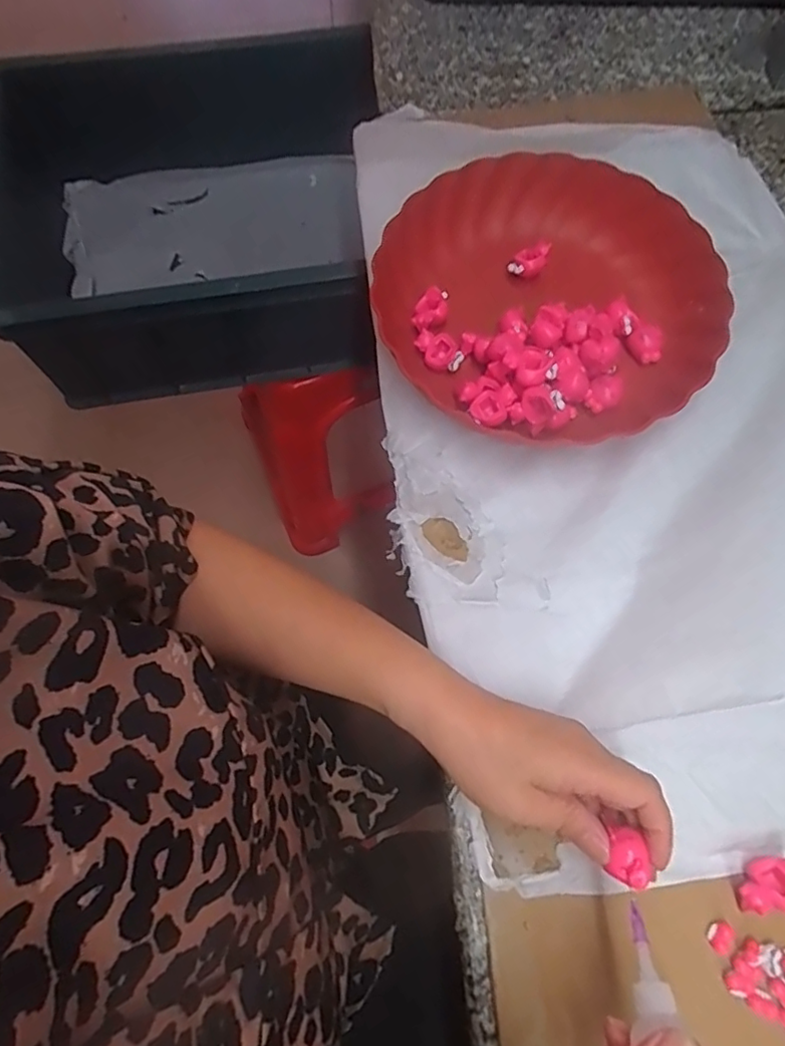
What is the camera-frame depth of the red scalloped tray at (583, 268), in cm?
43.3
